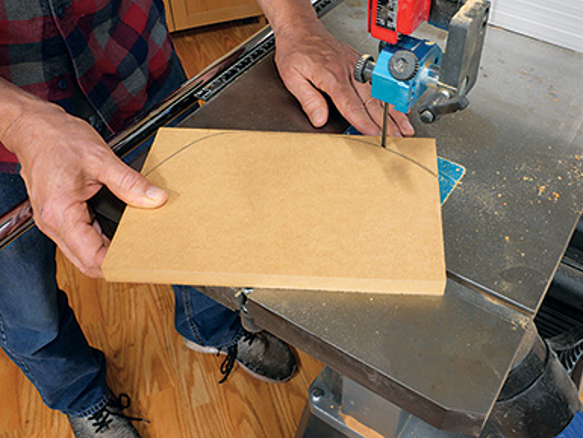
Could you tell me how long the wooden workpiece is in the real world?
30 cm

